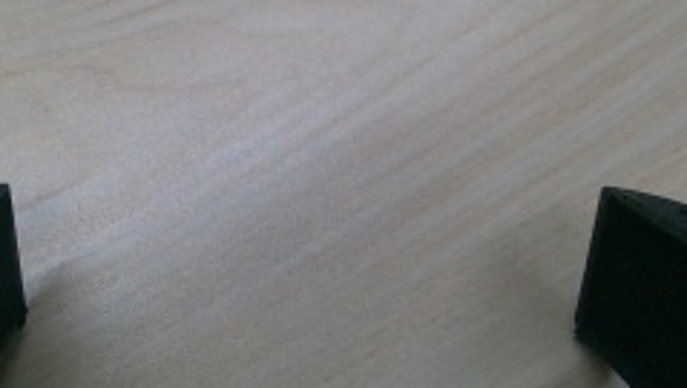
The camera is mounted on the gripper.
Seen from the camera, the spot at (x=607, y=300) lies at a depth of 9 centimeters.
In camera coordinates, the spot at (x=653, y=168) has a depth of 12 centimeters.
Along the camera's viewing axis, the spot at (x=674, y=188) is 12 centimeters out.
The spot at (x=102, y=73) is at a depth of 12 centimeters.
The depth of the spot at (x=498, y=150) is 12 centimeters.
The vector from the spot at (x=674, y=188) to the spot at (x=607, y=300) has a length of 4 centimeters.
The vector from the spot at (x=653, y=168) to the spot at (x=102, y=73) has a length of 10 centimeters.
